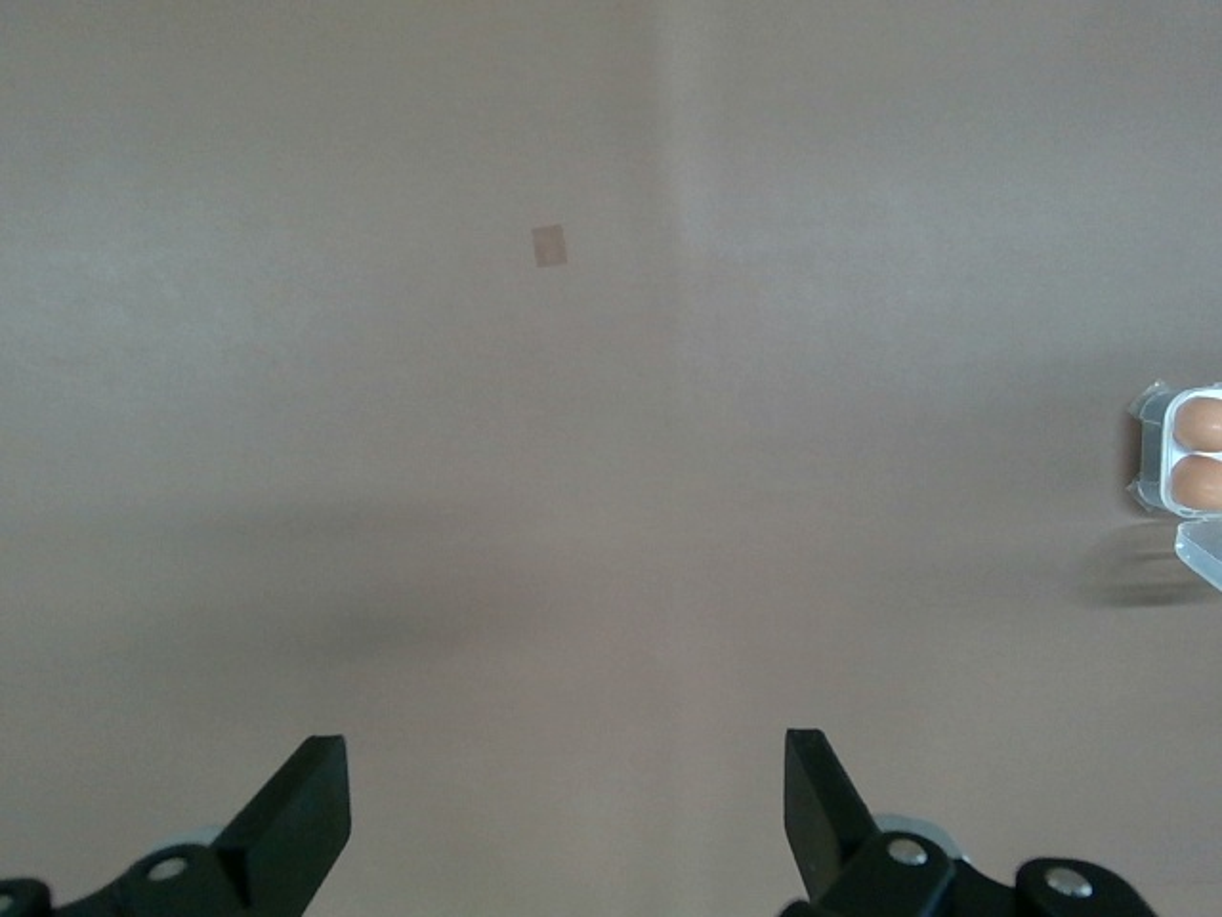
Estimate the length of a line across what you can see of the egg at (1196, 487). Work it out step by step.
Physical span ≈ 4.2 cm
Opposite edges: (1196, 455), (1196, 509)
Apparent span = 509 − 455 = 54 px
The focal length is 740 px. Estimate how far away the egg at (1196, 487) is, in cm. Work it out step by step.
Distance = focal length × physical span / apparent span = 740 × 4.2 / 54 = 57.6 cm
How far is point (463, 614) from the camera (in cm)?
60.6
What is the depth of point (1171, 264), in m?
0.58
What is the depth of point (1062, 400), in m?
0.59
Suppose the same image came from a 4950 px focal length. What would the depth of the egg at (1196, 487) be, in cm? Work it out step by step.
Distance = focal length × physical span / apparent span = 4950 × 4.2 / 54 = 385.0 cm
